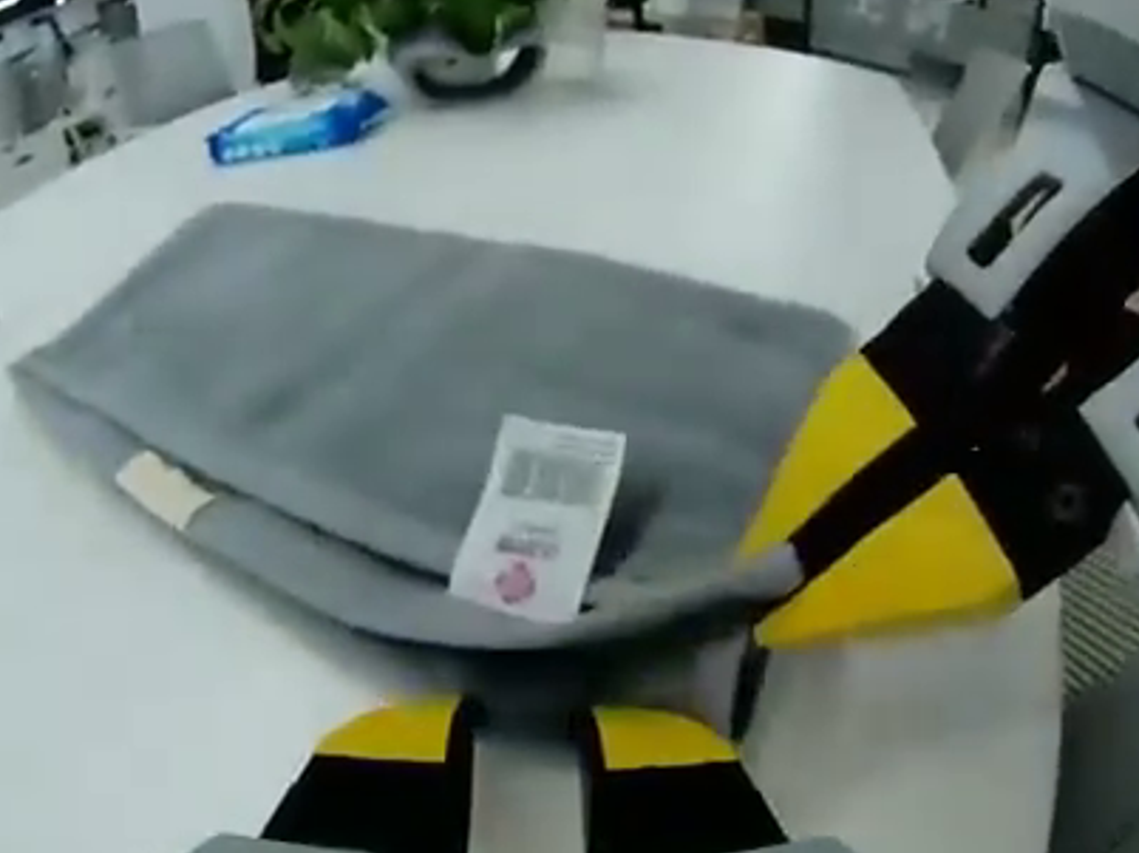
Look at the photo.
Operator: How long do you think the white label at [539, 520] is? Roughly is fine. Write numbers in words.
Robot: Forty-eight millimetres.
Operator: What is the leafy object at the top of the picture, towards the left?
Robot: It is a green plant.
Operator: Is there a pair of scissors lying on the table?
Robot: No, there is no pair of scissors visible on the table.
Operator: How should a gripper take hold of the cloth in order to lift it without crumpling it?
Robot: Pinch an edge and lift slowly.
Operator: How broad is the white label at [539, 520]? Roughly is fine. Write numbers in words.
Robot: Thirty-two millimetres.
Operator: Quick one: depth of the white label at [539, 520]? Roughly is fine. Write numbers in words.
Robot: One hundred forty-two millimetres.
